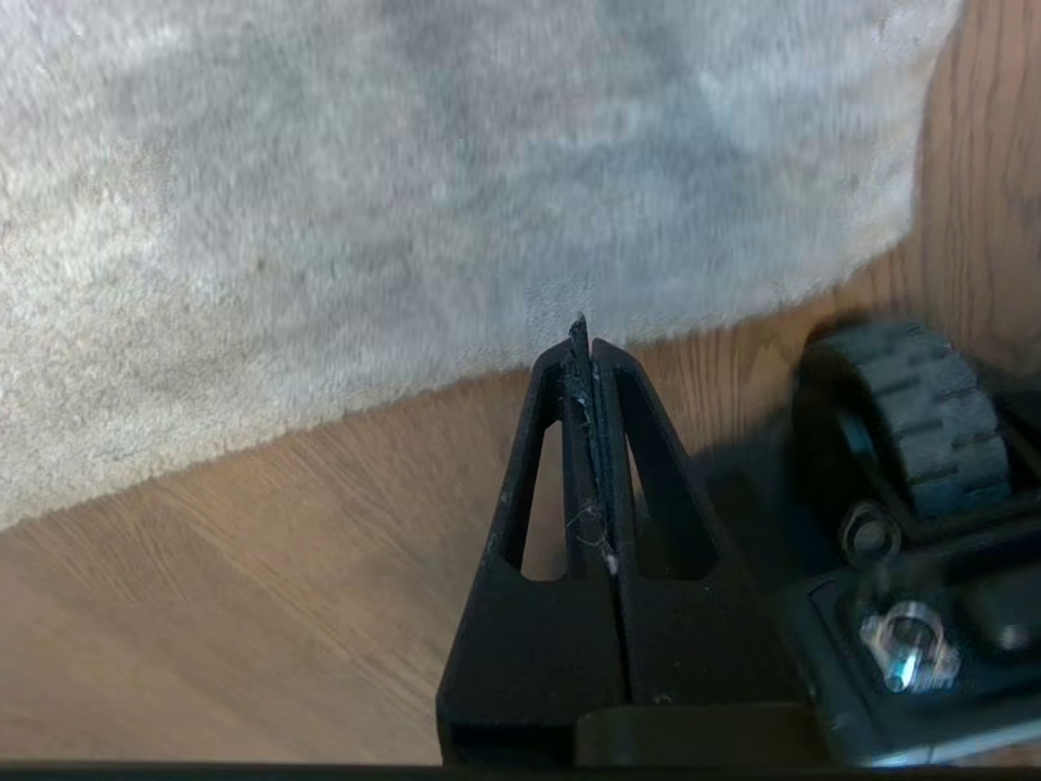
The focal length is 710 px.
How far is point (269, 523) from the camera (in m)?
0.49
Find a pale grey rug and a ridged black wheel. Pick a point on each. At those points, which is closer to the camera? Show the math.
Pale grey rug: pixel (218, 218), depth ≈ 32.8 cm
Ridged black wheel: pixel (884, 370), depth ≈ 37.1 cm
Comparison: 32.8 < 37.1
Answer: pale grey rug
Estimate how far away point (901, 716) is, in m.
0.27
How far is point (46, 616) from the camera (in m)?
0.53
